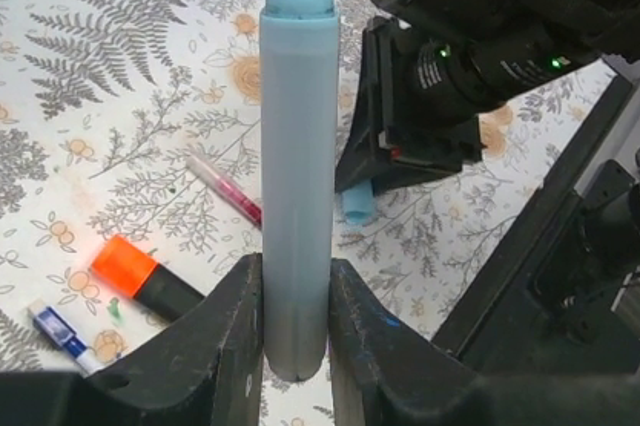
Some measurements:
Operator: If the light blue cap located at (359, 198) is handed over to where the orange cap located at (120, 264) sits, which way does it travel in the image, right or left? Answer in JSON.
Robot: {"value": "left"}
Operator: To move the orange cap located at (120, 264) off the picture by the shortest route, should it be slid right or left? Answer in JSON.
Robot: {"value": "left"}
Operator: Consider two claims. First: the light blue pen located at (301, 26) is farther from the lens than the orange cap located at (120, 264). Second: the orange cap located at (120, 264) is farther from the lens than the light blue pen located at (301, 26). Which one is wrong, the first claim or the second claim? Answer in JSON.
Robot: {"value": "the first claim"}
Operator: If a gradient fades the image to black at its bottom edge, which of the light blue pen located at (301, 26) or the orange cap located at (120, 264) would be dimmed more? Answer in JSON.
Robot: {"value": "the orange cap"}
